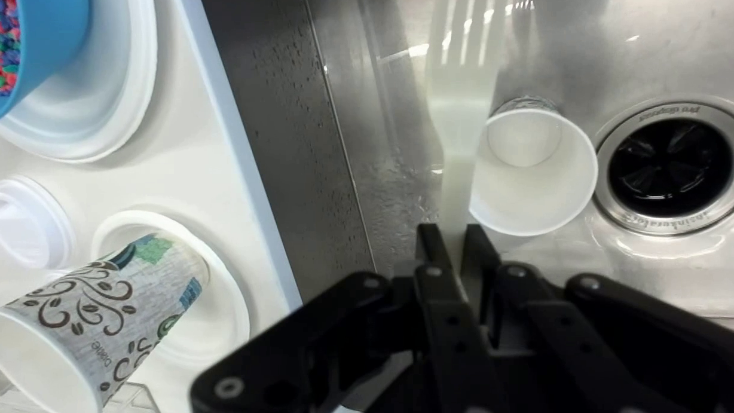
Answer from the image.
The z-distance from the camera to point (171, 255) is 0.31 meters.
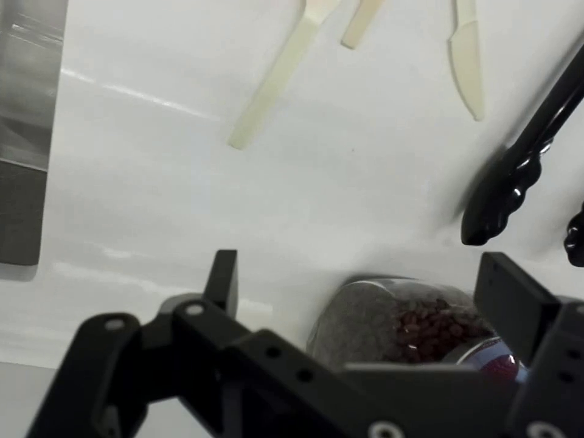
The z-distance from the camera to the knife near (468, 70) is 0.28 meters.
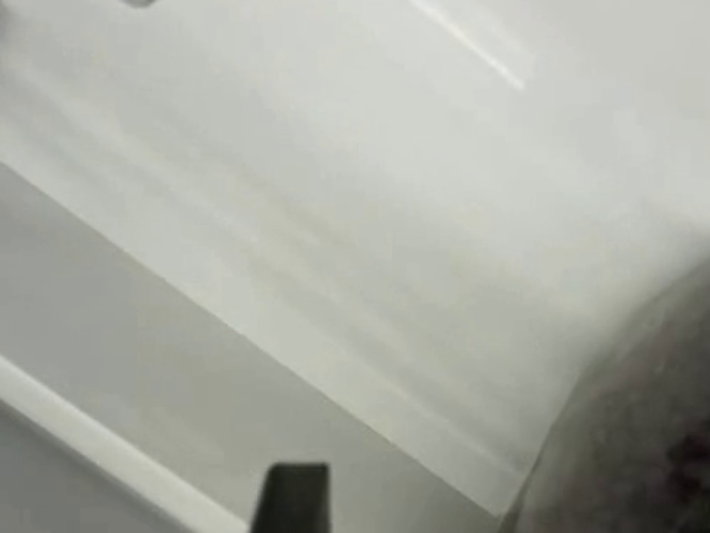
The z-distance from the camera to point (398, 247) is 0.54 meters.
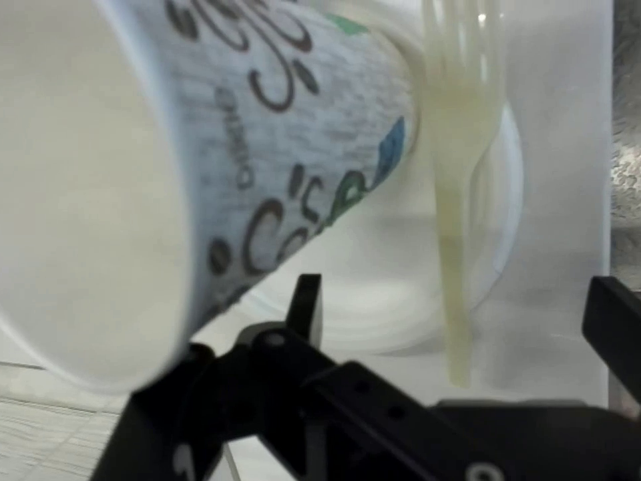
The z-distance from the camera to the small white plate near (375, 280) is 0.20 meters.
